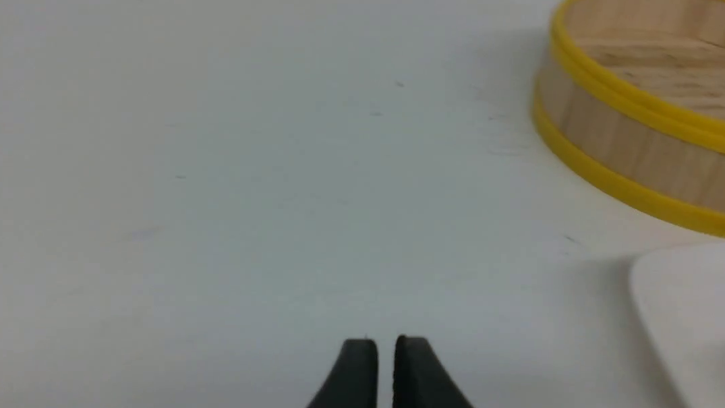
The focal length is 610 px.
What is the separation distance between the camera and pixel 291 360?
0.260 metres

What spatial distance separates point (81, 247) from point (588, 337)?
247 millimetres

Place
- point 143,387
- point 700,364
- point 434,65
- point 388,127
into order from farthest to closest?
point 434,65
point 388,127
point 700,364
point 143,387

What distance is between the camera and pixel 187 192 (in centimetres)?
33.8

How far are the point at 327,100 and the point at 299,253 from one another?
151mm

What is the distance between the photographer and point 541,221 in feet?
1.137

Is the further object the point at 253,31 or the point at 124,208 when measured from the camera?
the point at 253,31

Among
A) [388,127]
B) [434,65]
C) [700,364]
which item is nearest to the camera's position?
[700,364]

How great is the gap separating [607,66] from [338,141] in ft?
0.678

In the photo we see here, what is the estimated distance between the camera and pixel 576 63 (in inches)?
14.43

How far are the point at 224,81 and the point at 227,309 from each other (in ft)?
0.677

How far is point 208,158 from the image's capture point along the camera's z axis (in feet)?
1.193

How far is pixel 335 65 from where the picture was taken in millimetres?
464

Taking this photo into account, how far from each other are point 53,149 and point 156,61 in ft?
0.384

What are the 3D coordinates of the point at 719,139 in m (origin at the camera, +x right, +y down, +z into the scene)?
(0.187, -0.034, 0.322)

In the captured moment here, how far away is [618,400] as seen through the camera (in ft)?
0.849

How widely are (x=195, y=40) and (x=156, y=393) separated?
12.21 inches

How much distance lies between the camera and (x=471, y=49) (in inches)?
19.89

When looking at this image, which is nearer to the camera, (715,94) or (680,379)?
(680,379)

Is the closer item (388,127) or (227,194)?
(227,194)

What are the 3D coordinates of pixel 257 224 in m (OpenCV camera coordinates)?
(-0.056, 0.011, 0.323)

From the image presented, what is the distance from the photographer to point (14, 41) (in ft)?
1.464

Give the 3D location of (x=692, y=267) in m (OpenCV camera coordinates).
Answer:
(0.167, 0.032, 0.310)
